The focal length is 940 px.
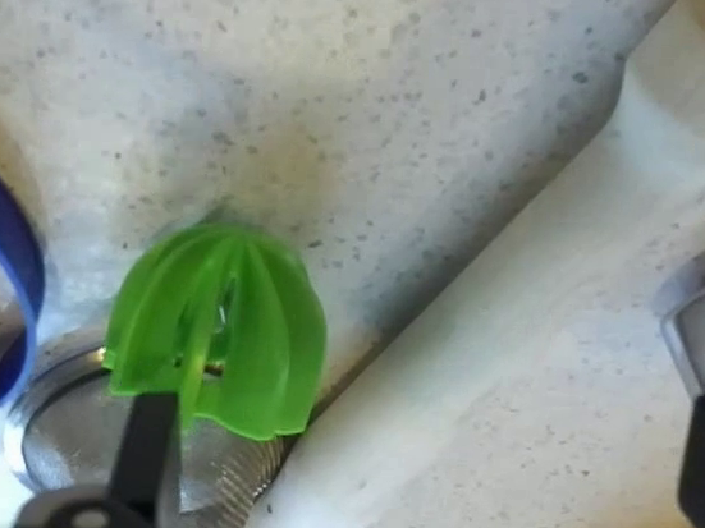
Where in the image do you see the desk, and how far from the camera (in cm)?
(323, 19), 21.8 cm

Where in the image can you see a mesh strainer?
(78, 437)

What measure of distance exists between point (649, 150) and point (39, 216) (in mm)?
153

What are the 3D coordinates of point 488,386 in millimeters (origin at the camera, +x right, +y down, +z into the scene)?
(37, 34, 265)

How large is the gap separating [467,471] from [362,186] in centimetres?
15.7

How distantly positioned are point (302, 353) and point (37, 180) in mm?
82

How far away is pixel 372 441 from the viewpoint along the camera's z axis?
0.28 m

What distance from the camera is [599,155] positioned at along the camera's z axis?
23.2 cm

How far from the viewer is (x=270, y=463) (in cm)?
31.0

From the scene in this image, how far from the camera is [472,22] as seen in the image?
224mm

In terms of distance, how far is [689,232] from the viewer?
0.936 feet

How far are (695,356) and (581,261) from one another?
6.9 cm

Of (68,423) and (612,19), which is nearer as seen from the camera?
(612,19)

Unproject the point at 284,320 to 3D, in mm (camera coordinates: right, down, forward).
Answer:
(-17, 14, 232)

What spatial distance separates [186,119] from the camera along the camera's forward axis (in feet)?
0.76

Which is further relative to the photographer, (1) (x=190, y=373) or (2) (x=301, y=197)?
(2) (x=301, y=197)

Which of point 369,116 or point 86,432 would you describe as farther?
point 86,432

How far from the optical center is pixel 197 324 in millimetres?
223

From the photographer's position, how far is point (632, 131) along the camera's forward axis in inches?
8.78
